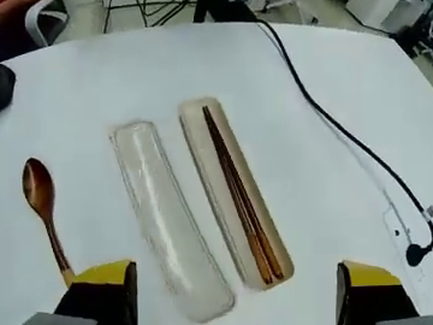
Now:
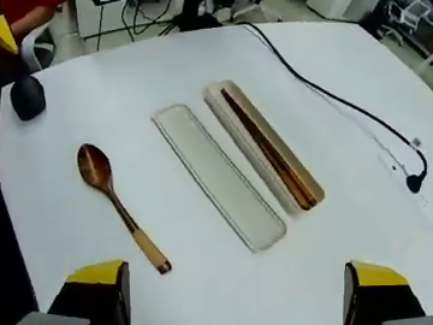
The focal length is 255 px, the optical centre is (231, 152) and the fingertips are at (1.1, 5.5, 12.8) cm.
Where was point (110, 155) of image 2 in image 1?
[54, 176]
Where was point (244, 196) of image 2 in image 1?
[195, 255]
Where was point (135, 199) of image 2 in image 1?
[72, 235]
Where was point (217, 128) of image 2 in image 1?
[184, 161]
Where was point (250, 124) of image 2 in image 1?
[225, 163]
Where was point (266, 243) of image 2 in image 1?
[206, 316]
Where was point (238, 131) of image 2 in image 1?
[210, 170]
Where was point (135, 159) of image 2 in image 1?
[83, 185]
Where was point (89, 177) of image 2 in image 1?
[30, 198]
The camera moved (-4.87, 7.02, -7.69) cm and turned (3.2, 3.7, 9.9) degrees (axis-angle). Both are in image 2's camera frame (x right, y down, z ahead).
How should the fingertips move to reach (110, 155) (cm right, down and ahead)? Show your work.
In image 1: (54, 176)
Lens distortion: too large to triangulate
Depth ≈ 30.5 cm
Right of the camera ≈ -15.8 cm
Down from the camera ≈ 0.5 cm
Offset = (right, down, depth) - fingertips = (-15.8, 0.5, 30.5) - (1.1, 5.5, 12.8) = (-16.9, -5.0, 17.7) cm
Would closing now pinch that exact spot? no
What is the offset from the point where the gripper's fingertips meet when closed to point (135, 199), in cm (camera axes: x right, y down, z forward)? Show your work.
In image 1: (72, 235)
Lens distortion: too large to triangulate
Depth ≈ 28.0 cm
Right of the camera ≈ -11.2 cm
Down from the camera ≈ 5.6 cm
Offset = (right, down, depth) - fingertips = (-11.2, 5.6, 28.0) - (1.1, 5.5, 12.8) = (-12.3, 0.1, 15.2) cm
Would closing now pinch that exact spot? no
